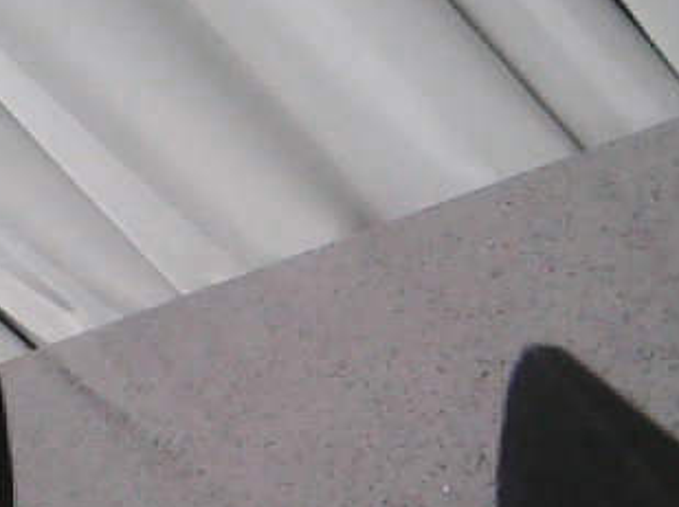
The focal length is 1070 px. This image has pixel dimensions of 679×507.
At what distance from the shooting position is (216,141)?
73.5 centimetres

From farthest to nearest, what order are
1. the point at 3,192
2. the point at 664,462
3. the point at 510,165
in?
the point at 3,192 > the point at 510,165 > the point at 664,462

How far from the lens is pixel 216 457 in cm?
67.2

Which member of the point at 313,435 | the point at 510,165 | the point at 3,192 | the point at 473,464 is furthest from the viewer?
the point at 3,192

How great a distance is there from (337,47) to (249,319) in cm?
21.8

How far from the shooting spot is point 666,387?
47.4 cm

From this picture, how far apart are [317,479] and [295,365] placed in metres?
0.110

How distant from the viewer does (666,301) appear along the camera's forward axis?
0.510m

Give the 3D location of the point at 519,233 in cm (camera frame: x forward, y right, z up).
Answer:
(62.5, 10.2, 1.2)

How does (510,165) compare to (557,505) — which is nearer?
(557,505)

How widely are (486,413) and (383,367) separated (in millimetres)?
96

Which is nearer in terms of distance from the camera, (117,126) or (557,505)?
(557,505)

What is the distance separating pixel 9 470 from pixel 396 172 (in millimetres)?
617

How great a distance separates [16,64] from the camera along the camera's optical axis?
2.380 feet

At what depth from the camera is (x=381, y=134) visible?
0.704 meters

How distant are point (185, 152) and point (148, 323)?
0.195m

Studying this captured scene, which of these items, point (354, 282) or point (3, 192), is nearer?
point (354, 282)

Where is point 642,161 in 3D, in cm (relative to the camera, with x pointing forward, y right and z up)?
(59.4, 16.3, 5.1)

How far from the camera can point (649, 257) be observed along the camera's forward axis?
538mm

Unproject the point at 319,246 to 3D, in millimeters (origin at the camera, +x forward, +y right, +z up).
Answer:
(776, -14, 5)

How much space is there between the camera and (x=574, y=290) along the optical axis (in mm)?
557

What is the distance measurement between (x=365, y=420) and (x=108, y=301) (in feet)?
1.292

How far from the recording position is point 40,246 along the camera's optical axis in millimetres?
882
